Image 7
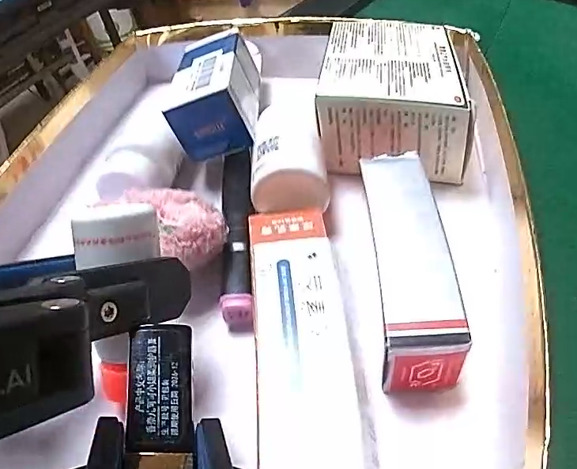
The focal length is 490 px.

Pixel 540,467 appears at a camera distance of ten centimetres.
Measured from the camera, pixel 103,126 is twenty-eight centimetres away.
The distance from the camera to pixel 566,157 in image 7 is twenty-four centimetres.
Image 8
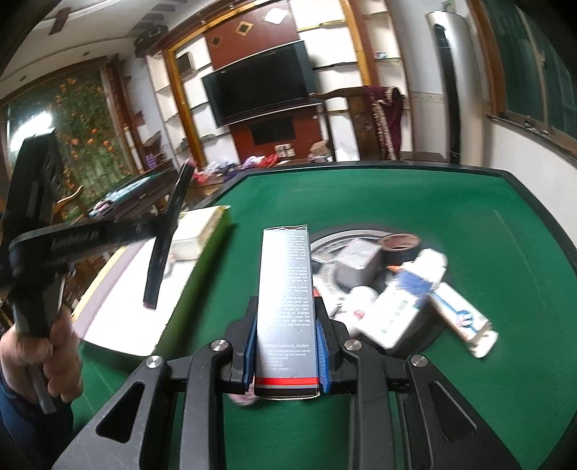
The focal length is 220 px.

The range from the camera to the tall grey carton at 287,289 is eleven centimetres.
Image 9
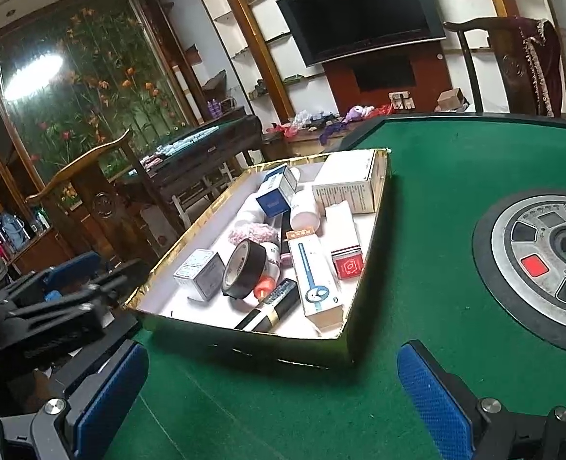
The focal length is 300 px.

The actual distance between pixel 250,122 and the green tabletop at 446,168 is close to one hundred sixty-four centimetres.
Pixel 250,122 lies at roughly one hundred eighty-four centimetres from the camera.
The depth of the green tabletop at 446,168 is thirty-eight centimetres.
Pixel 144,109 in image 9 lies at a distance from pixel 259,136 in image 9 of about one hundred sixty-five centimetres.
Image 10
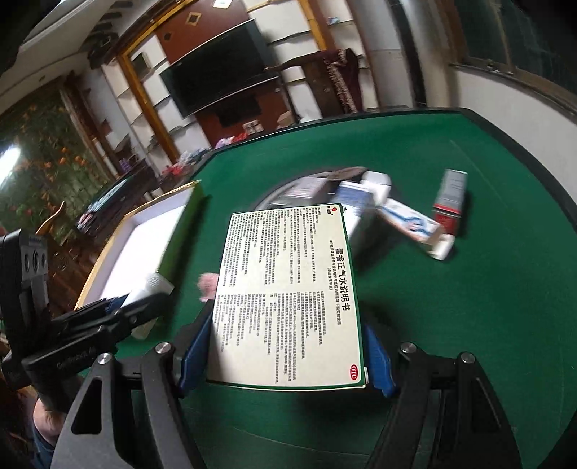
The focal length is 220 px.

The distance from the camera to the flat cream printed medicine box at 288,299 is eleven centimetres.
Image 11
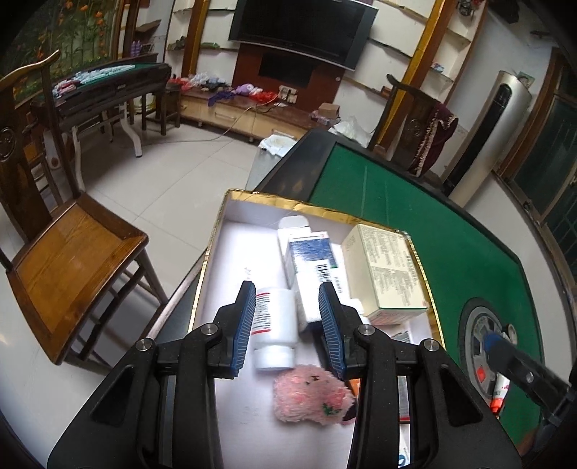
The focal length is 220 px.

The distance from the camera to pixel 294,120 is one hundred sixty-six centimetres.
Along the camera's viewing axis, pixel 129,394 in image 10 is six centimetres out.
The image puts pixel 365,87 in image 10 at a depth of one hundred fifty-four centimetres.
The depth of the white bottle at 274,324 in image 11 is fourteen centimetres.
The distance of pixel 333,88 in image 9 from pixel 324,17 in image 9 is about sixty-eight centimetres.
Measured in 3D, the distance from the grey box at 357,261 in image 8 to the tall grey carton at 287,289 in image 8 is fourteen centimetres.
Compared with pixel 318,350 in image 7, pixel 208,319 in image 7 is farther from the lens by three centimetres.
